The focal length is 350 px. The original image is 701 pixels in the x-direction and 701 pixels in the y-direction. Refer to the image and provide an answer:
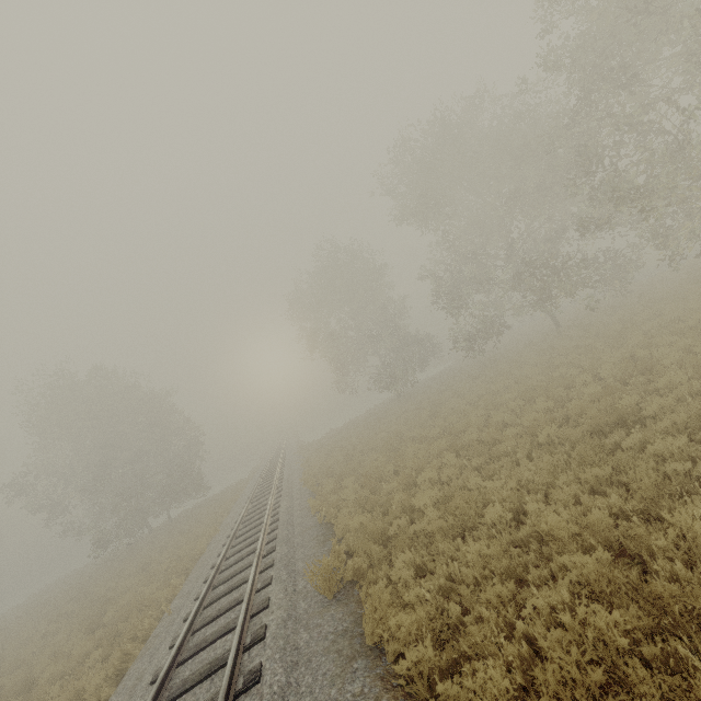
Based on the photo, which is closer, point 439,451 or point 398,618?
point 398,618

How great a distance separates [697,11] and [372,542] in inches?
688

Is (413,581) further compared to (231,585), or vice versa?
(231,585)

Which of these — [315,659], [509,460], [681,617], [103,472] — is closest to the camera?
[681,617]

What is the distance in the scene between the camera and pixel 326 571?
6914 mm

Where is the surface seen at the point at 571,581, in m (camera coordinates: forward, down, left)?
(5.01, 3.30, -3.16)

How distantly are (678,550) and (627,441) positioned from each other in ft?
10.2

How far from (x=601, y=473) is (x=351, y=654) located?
17.0 ft

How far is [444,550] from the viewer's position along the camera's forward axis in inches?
272

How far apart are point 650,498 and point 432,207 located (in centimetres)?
2366

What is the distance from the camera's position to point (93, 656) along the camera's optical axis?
10.4 m

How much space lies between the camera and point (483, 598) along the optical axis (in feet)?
16.3

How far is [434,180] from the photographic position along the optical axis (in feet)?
82.0

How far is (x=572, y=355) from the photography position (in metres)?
15.4

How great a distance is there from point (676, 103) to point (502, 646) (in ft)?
56.4

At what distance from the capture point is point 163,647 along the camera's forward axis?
26.9ft

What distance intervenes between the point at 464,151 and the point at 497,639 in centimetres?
2570

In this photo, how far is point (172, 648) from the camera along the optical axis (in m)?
7.84

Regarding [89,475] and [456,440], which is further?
[89,475]

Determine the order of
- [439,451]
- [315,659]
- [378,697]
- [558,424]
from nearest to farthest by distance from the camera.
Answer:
[378,697] < [315,659] < [558,424] < [439,451]

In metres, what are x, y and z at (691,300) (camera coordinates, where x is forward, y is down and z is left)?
(14.05, -2.00, -13.67)

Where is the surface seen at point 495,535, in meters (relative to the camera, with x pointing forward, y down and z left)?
(6.54, 3.45, -2.71)
